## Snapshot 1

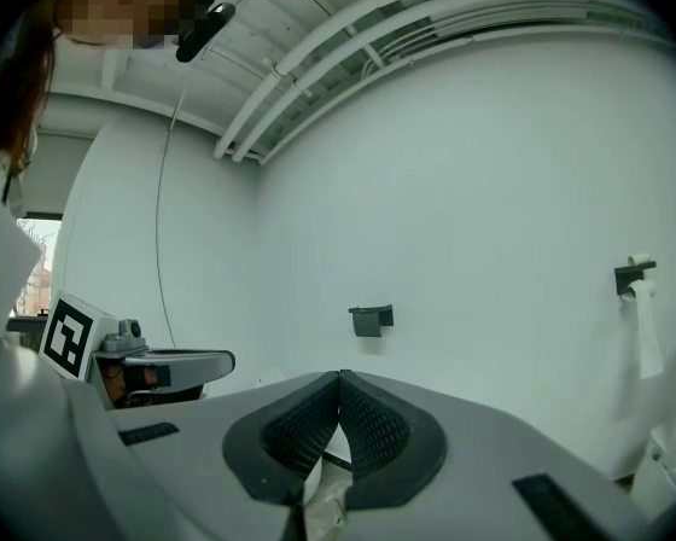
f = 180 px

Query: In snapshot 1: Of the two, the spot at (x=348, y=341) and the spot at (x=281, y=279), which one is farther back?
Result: The more distant is the spot at (x=281, y=279).
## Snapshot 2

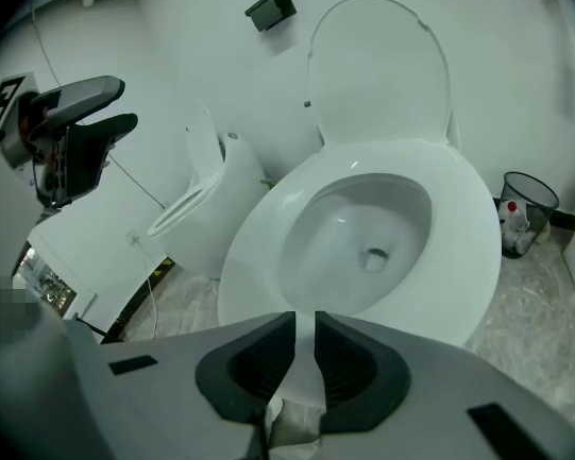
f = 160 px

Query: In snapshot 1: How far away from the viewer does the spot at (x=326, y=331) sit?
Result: The camera is 38.9 inches from the spot at (x=326, y=331).
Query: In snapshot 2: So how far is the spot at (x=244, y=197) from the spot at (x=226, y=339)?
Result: It's about 27.5 inches.
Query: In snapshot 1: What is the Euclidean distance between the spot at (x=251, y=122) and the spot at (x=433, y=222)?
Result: ~70.6 inches
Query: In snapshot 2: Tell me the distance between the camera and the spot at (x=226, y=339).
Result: Depth: 2.7 inches.
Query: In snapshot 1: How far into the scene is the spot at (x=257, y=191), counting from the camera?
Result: Approximately 65.4 inches.
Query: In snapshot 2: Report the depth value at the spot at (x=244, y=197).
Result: It's 28.2 inches away.
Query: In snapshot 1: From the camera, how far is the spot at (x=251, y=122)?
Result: It's about 53.1 inches away.
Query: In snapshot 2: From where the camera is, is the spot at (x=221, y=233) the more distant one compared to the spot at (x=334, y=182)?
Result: Yes
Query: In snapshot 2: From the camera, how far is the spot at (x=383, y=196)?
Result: Looks like 12.6 inches.
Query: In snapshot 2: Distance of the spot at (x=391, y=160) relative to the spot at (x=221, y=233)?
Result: About 26.1 inches.
